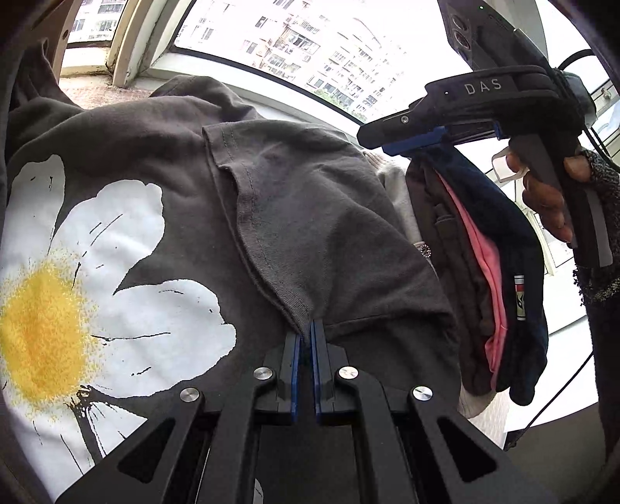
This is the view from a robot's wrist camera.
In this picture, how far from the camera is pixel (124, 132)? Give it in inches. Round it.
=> 3in.
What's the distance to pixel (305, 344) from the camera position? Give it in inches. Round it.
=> 4in.
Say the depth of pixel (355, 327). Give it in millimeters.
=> 124mm.
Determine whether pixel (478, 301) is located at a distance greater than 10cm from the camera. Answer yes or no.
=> Yes.
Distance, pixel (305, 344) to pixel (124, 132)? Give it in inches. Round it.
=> 6in.
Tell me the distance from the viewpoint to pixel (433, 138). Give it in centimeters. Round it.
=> 17cm.
